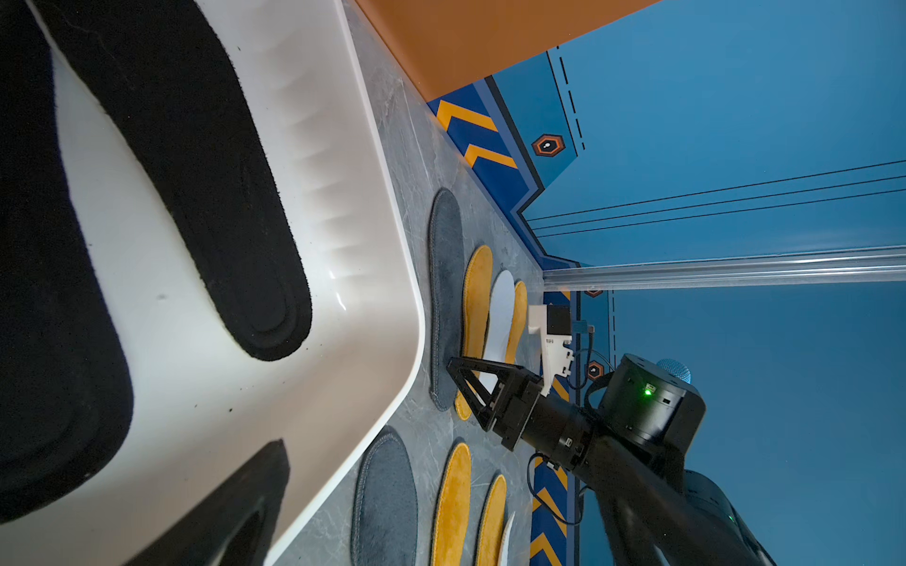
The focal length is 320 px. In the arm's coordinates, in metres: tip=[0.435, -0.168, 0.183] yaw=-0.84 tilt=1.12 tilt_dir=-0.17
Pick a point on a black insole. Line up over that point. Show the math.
Black insole: pixel (143, 50)
Spot straight below the gripper: (199, 395)
Error right in the image ≈ -0.042 m
Error up in the image ≈ 0.166 m
Image right, in the arm's axes = (cos(yaw), sin(yaw)) = (cos(-0.84), sin(-0.84)) = (0.667, -0.745)
Image up, in the arm's axes = (-sin(yaw), cos(yaw)) = (0.745, 0.667)
Move = error right × image right + error up × image up = -0.042 × (0.667, -0.745) + 0.166 × (0.745, 0.667) = (0.096, 0.142) m
Goal = tip + move = (0.435, -0.168) + (0.096, 0.142) = (0.531, -0.026) m
Distance to move = √(0.096² + 0.142²) = 0.171 m
Already lined up (within 0.02 m)? 0.171 ≥ 0.02, so no
